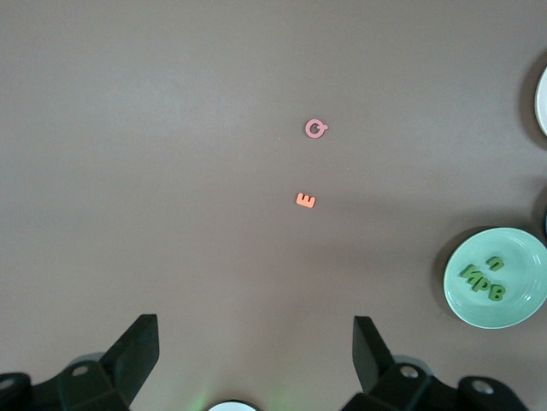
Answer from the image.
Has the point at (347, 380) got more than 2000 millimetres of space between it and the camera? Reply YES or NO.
NO
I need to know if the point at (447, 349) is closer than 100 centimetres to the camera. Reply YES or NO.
YES
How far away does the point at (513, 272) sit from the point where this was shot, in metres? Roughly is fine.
It's 0.63 metres away.
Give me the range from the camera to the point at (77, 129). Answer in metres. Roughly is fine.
That's 0.61 metres.
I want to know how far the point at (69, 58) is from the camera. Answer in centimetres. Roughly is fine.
It's 58 centimetres away.
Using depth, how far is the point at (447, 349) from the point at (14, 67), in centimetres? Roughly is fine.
I'd say 98 centimetres.
